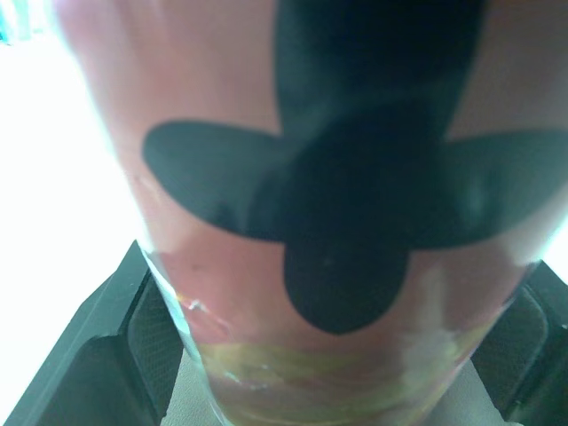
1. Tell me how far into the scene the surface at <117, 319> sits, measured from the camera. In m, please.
~0.058 m.
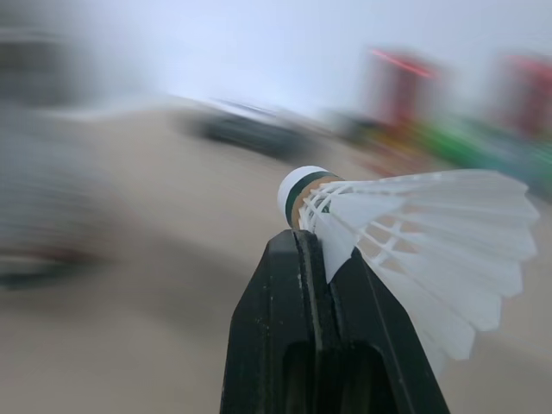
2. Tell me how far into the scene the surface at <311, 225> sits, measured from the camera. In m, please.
~0.089 m.
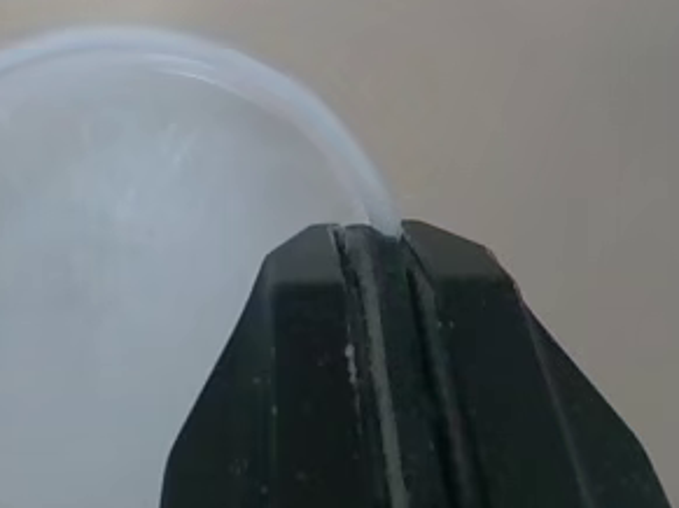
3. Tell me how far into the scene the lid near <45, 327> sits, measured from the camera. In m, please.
~0.102 m.
